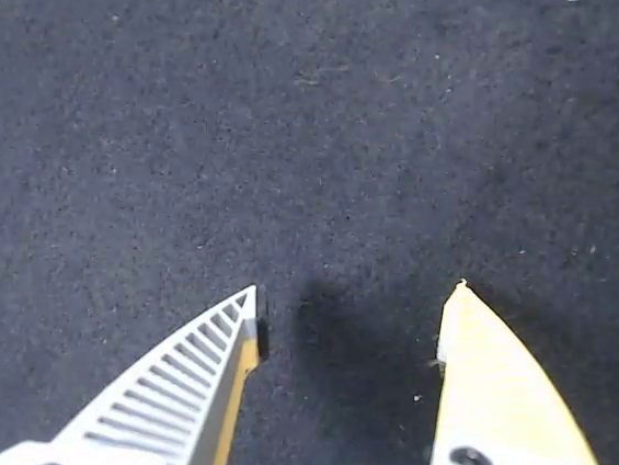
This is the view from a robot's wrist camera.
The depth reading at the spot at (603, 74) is 6 inches.
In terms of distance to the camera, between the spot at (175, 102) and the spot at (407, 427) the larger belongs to the spot at (175, 102).
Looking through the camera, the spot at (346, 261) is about 6 inches away.
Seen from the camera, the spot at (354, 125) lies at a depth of 6 inches.
